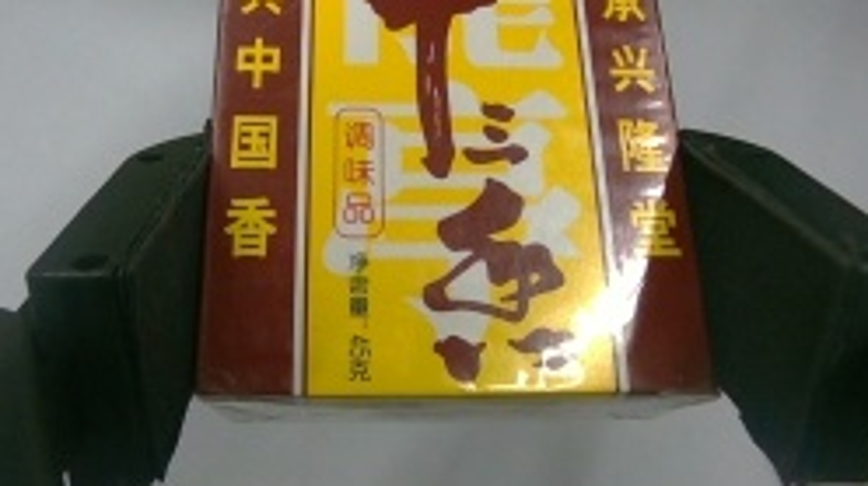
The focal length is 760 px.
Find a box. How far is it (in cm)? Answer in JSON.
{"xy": [449, 243], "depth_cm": 8.3}
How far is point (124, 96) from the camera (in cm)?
22.5
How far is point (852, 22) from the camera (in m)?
0.261
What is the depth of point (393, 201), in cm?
8.4
